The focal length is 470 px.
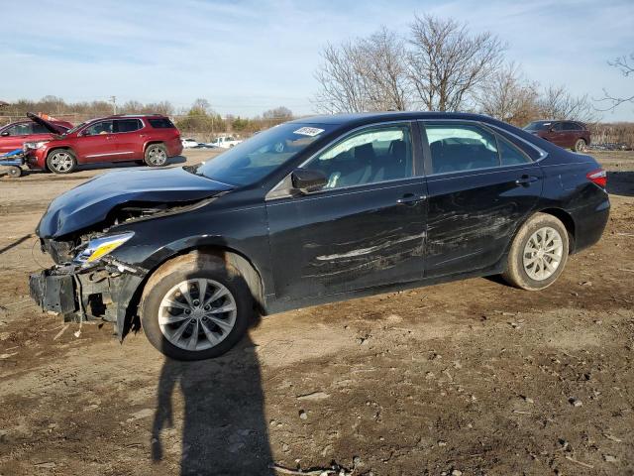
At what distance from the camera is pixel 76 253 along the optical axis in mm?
3455

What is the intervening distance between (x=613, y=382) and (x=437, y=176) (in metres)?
1.95

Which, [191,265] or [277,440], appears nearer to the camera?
[277,440]

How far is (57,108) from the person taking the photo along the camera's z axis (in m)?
56.1

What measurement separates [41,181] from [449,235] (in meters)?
12.6

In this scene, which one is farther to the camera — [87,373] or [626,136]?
[626,136]

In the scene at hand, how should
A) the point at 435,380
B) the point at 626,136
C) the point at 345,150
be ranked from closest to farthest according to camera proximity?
the point at 435,380
the point at 345,150
the point at 626,136

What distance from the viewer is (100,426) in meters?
2.66

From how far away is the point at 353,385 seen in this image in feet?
9.96

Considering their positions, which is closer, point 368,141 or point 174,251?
point 174,251

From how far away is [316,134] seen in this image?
3869 millimetres

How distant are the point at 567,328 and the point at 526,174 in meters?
1.41

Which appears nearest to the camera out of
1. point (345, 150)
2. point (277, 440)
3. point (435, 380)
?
point (277, 440)

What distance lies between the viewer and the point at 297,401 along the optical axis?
2.87m

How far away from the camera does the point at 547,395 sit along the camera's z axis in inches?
115

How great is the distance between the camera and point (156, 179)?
398 centimetres

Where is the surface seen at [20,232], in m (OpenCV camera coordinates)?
(-4.40, -0.08, 7.01)

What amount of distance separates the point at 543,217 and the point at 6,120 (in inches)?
1353

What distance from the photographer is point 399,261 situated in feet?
12.7

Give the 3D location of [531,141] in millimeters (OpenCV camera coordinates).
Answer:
(2073, -933, 4574)

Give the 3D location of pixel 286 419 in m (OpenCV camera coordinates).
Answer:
(-0.17, 1.03, 2.69)

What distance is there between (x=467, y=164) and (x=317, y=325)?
6.31ft

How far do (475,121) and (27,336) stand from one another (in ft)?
13.8
